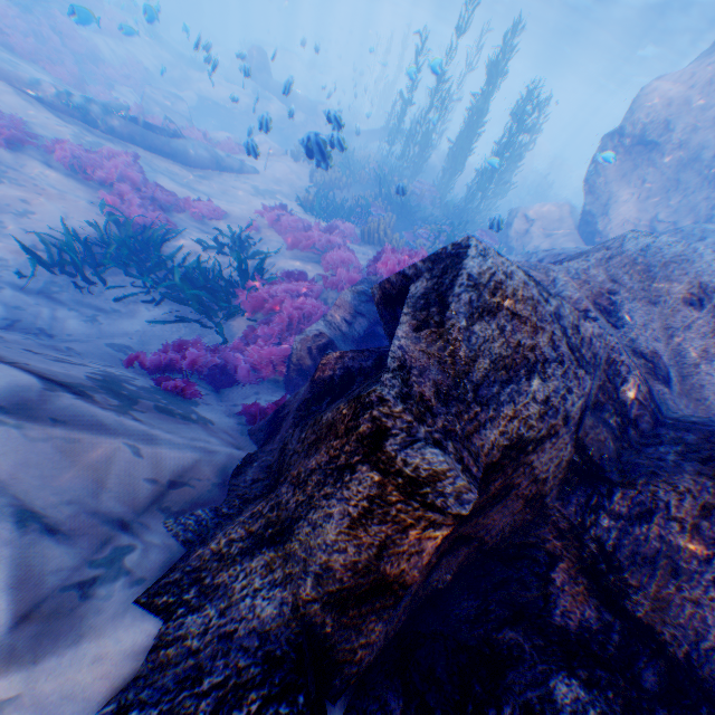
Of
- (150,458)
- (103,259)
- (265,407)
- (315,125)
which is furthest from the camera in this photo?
(315,125)

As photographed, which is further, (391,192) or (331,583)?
(391,192)

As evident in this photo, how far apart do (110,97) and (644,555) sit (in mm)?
22948

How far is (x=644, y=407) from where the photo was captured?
279 cm

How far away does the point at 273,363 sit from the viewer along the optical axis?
6457 mm

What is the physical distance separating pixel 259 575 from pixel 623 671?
6.26ft

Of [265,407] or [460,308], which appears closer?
[460,308]

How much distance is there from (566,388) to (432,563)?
1396mm

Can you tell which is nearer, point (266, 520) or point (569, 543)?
point (266, 520)

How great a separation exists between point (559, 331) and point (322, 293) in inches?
257

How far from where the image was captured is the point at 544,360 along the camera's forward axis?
92.0 inches

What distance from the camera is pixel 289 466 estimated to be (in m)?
2.37

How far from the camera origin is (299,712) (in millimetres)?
1388

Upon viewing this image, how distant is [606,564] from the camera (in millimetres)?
2135

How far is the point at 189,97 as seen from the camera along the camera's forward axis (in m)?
22.9

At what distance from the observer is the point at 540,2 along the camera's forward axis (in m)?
27.0

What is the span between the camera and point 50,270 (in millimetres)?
6520

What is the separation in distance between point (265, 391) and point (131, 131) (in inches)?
449

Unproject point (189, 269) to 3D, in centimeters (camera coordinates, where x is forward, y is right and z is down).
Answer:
(739, -348, -181)

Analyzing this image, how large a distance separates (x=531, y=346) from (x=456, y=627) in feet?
6.00

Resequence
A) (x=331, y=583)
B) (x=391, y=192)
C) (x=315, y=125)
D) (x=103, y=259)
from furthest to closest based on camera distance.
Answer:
(x=315, y=125), (x=391, y=192), (x=103, y=259), (x=331, y=583)

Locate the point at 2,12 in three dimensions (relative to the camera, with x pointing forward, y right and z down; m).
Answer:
(14.66, -14.55, -14.14)

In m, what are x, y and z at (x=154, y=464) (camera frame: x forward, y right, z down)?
(2.46, -1.40, 0.74)
